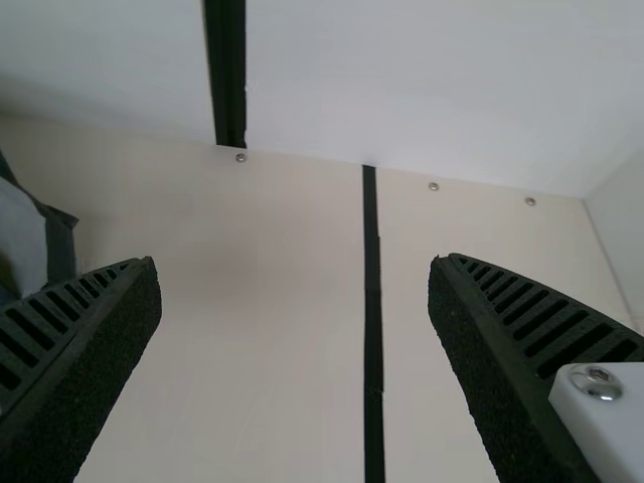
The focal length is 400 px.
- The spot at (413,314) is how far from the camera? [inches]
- Looks like 16.5 in.
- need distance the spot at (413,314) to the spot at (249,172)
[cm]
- That's roughly 26.1 cm.
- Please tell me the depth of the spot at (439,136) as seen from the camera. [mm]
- The camera is 488 mm from the spot at (439,136).
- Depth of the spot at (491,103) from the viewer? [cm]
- Roughly 44.5 cm from the viewpoint.
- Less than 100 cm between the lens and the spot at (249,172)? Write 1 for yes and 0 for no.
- 1
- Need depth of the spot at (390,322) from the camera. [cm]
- It's roughly 41.1 cm from the lens.
